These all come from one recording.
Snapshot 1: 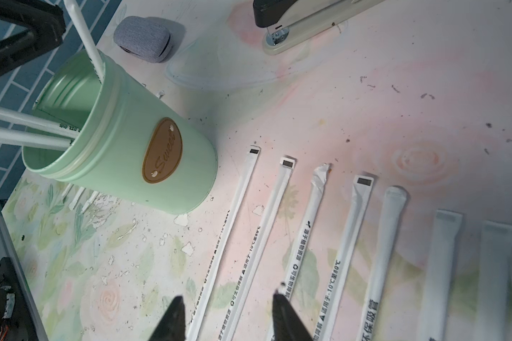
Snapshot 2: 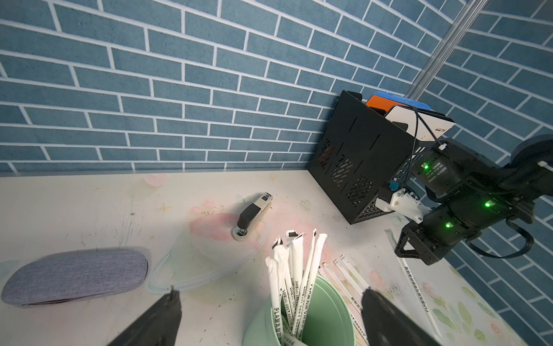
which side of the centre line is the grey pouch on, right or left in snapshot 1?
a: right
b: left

b

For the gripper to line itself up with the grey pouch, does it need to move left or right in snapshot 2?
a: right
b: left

b

